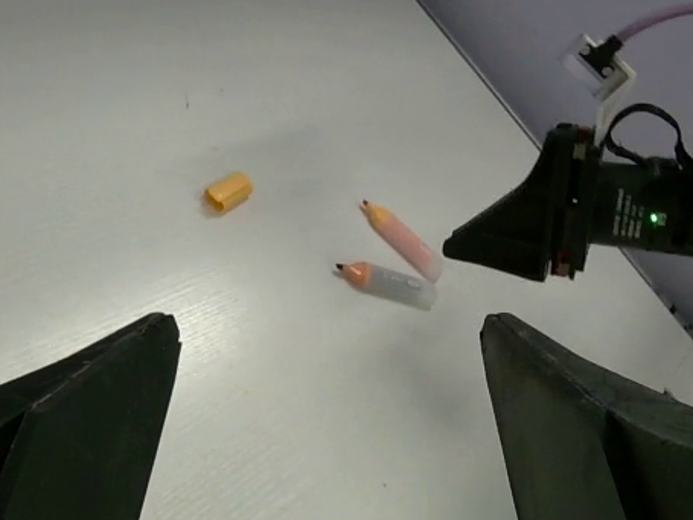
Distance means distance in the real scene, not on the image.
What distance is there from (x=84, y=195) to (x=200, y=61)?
0.674 feet

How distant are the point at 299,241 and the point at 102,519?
427mm

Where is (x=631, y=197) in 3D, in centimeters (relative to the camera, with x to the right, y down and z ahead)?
(17.5, -3.8, 36.2)

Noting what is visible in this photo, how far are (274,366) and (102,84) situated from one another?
285 millimetres

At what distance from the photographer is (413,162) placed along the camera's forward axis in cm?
66.6

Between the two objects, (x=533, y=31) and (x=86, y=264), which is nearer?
(x=86, y=264)

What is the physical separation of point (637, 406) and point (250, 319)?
0.40 metres

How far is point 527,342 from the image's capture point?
11.8cm

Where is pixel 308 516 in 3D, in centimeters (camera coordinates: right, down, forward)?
(-2.6, 17.6, 40.9)

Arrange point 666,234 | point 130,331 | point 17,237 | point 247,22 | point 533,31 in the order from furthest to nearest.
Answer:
point 533,31, point 247,22, point 17,237, point 666,234, point 130,331

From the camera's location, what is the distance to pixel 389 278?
21.39 inches

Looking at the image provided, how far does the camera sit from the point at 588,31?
2.541 feet

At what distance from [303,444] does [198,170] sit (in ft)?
0.81

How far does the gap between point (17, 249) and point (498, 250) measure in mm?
332

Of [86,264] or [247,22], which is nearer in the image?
[86,264]

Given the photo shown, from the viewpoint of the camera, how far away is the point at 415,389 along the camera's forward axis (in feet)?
1.67

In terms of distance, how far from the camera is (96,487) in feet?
0.34

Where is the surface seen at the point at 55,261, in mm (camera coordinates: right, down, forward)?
(-202, 1, 414)

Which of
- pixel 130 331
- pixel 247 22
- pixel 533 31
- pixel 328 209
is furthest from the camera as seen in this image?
pixel 533 31

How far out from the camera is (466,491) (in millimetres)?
481

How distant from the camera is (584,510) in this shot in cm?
8.5

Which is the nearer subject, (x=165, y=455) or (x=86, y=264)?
(x=165, y=455)

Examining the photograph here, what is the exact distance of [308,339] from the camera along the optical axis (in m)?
0.48
